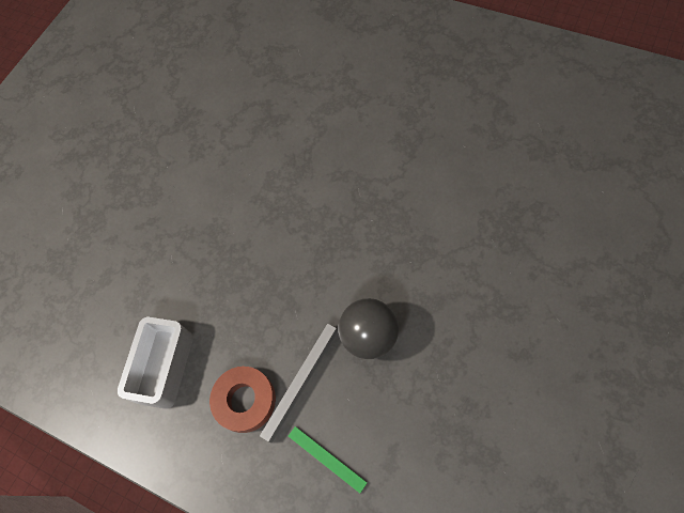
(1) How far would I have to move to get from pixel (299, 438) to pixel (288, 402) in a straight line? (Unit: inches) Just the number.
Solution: 1.6
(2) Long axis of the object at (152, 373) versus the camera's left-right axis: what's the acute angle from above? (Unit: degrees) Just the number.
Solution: 80
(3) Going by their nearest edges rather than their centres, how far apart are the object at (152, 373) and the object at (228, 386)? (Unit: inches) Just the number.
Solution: 1.8
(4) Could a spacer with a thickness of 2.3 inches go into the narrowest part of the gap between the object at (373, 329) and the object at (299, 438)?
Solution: Yep.
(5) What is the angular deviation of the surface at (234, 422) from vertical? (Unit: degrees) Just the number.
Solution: 90
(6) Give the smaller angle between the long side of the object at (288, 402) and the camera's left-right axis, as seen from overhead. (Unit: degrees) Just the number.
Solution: 60
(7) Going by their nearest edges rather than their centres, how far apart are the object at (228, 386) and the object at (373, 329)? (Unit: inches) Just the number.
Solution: 3.6
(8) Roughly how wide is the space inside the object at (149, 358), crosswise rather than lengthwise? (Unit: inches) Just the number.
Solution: 1.5
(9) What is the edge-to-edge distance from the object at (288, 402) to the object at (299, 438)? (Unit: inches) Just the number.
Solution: 0.5
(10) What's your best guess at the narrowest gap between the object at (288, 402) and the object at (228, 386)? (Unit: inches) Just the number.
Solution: 0.2
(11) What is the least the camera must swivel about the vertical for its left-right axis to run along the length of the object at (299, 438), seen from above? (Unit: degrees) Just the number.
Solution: 36
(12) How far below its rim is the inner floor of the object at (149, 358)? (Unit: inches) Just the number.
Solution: 1.4
